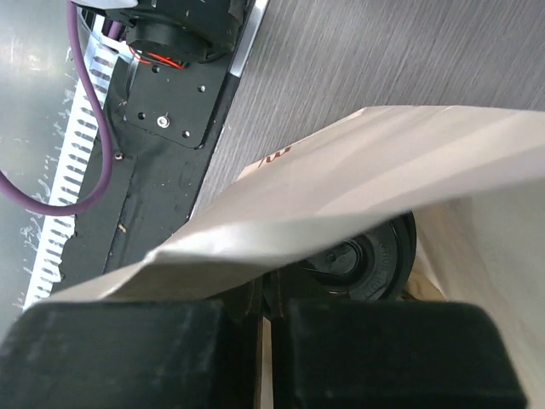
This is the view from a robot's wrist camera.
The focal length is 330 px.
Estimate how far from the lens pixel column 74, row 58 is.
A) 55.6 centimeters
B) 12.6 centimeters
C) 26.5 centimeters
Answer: C
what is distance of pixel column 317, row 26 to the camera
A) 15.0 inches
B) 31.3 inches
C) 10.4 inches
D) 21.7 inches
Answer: C
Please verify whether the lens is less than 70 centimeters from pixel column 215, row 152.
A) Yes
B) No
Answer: A
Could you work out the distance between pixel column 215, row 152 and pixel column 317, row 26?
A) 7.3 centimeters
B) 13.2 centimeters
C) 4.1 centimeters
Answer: B
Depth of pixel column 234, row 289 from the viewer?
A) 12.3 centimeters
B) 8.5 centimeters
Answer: B
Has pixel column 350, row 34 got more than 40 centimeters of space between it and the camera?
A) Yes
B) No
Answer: B
